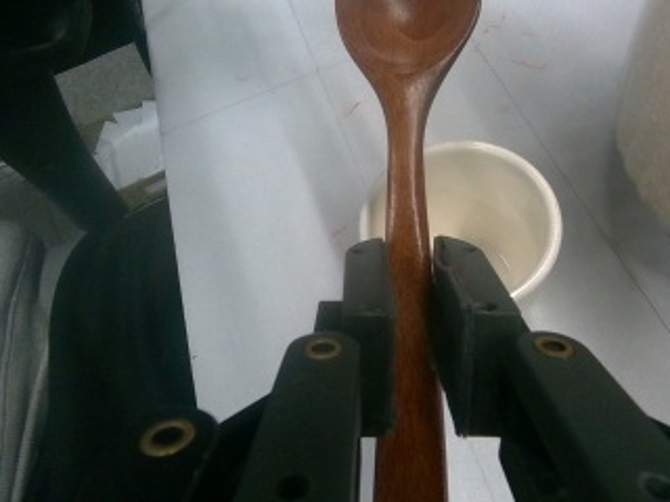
Operator: Which is the more faraway one, the spot at pixel (212, 143) or the spot at pixel (13, 235)?
Robot: The spot at pixel (13, 235).
Operator: Looking at this photo, what's the depth of the brown wooden spoon, in cm? No need to be exact.
Robot: 11 cm.
Operator: What's the length of the vector from the small white cup seen at (482, 214) to the spot at pixel (15, 475), in cm? No need to be exact.
Robot: 30 cm.
Operator: Need depth of the spot at pixel (191, 162) from the camera. I need it in cm. No need to be exact.
Robot: 28 cm.
